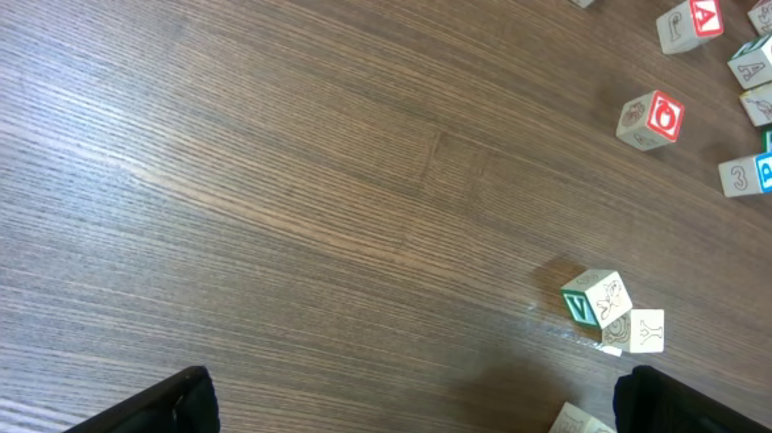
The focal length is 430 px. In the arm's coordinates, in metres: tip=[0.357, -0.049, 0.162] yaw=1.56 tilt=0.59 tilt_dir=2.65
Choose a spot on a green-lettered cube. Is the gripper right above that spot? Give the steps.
Green-lettered cube: at (596, 299)
Going straight down, the gripper lands at: (334, 309)
Gap right in the image ≈ 0.167 m
Gap up in the image ≈ 0.006 m
Image right, in the arm's axes = (cos(yaw), sin(yaw)) = (cos(1.56), sin(1.56)) = (0.011, 1.000)
Image up, in the arm's axes = (-sin(yaw), cos(yaw)) = (-1.000, 0.011)
Move = gap right * image right + gap up * image up = 0.167 * (0.011, 1.000) + 0.006 * (-1.000, 0.011) = (-0.004, 0.167) m
New position = tip + move = (0.357, -0.049) + (-0.004, 0.167) = (0.353, 0.118) m
Distance to move = sqrt((-0.004)^2 + 0.167^2) = 0.167 m
Lined up (within 0.02 m)? 0.167 >= 0.02, so no
